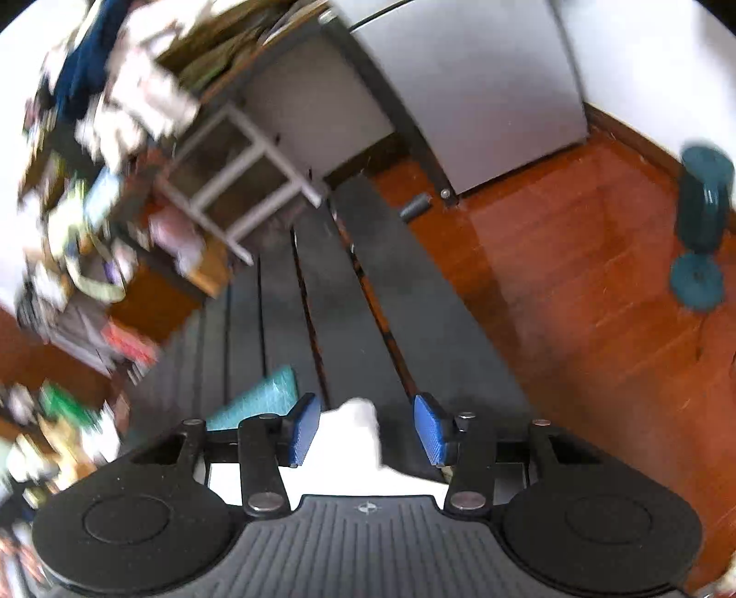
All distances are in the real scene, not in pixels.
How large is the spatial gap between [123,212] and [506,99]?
116.4 cm

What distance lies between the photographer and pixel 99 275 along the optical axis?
1175 mm

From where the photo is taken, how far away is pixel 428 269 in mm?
248

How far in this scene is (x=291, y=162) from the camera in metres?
1.195

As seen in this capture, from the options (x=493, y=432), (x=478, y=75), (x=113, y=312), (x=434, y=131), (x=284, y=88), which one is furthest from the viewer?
(x=113, y=312)

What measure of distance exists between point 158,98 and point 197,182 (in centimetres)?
60.7

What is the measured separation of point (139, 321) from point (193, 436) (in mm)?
1647

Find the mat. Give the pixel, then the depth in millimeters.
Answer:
[262,400], 277 millimeters

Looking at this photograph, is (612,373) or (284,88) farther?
(284,88)

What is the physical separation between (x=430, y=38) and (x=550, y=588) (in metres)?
0.902

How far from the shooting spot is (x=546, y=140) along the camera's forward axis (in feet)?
2.692

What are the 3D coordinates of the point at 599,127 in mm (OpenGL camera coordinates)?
(751, 633, -796)

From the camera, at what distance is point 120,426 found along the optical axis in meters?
0.456

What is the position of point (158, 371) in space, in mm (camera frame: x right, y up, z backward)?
(-331, -79, -459)

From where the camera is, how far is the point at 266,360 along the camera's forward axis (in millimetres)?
310

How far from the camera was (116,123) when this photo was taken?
0.584 metres

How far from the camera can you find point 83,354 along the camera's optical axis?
6.392 feet

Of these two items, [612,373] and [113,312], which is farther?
[113,312]
